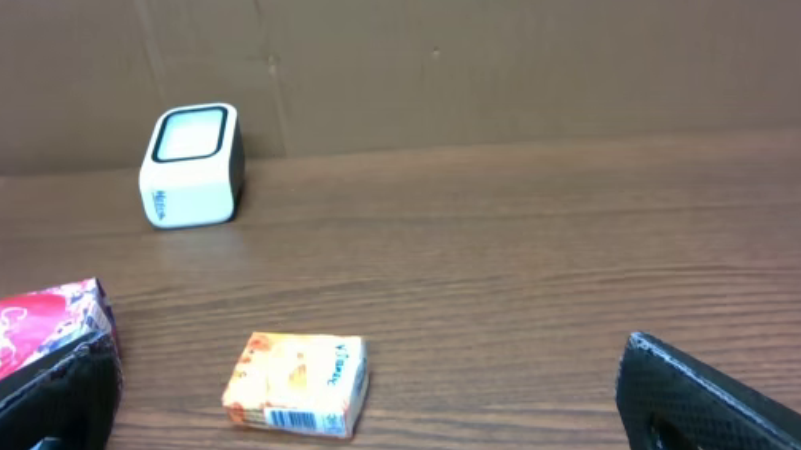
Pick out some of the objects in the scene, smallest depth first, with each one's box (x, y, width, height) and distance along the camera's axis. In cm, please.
1. small orange box: [222, 332, 145, 105], 28.8 cm
2. white cube device: [138, 103, 107, 126], 49.8 cm

